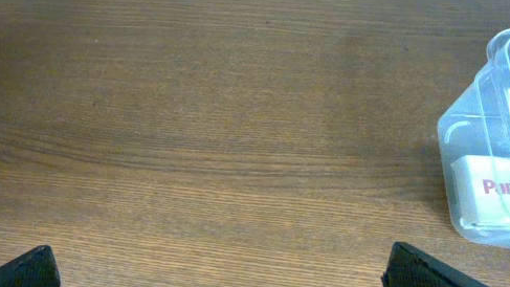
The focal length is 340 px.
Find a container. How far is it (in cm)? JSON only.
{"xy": [500, 124], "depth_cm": 22.0}
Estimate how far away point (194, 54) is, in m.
0.35
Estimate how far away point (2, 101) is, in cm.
34.5
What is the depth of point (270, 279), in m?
0.26
